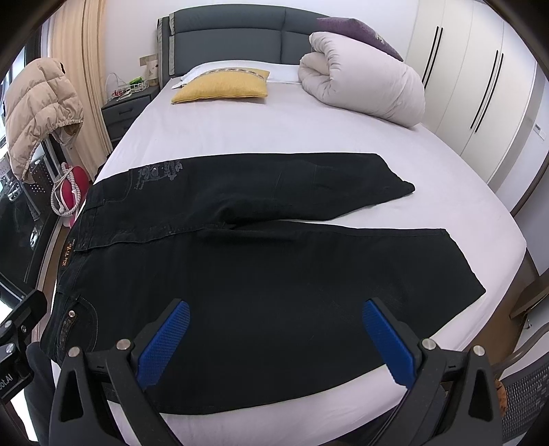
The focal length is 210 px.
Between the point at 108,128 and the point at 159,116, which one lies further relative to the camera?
the point at 108,128

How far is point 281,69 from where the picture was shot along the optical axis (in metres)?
1.226

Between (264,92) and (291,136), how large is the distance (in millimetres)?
389

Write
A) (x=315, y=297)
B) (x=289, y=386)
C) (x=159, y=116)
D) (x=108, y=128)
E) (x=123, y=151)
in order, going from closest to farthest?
(x=289, y=386)
(x=315, y=297)
(x=123, y=151)
(x=159, y=116)
(x=108, y=128)

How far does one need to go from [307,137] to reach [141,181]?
0.429 m

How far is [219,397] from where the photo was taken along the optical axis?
0.514ft

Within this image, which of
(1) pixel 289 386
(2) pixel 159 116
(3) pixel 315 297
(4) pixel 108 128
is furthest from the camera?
(4) pixel 108 128

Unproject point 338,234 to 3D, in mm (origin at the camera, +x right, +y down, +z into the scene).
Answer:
(96, -2, 308)

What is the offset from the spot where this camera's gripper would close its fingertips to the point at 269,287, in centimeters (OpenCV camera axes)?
(-0.7, 2.3, 11.2)

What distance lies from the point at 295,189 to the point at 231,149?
0.638ft

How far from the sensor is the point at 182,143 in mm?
455

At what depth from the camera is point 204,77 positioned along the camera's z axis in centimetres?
71.8

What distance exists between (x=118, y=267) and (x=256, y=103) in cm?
73.3

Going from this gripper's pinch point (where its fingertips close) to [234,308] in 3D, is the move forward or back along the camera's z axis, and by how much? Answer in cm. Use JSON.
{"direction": "forward", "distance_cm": 9.0}

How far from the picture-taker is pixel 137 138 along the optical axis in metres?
0.479

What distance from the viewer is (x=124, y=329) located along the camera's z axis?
0.180 metres

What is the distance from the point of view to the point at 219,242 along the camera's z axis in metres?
0.271

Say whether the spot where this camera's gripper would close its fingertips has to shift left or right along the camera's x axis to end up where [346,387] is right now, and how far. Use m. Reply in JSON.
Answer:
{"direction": "right", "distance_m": 0.077}

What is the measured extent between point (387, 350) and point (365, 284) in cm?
19.5

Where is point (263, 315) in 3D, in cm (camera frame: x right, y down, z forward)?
(-1.2, 8.6, 21.8)

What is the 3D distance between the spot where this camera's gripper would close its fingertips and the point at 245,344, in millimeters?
104

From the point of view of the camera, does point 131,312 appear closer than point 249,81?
Yes

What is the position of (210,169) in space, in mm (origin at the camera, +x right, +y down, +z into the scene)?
(-123, -128, 381)

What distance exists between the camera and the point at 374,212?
0.360m

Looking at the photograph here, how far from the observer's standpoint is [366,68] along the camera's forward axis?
0.620 meters

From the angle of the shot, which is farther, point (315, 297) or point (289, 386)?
point (315, 297)

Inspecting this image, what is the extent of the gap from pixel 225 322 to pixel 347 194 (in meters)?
0.304
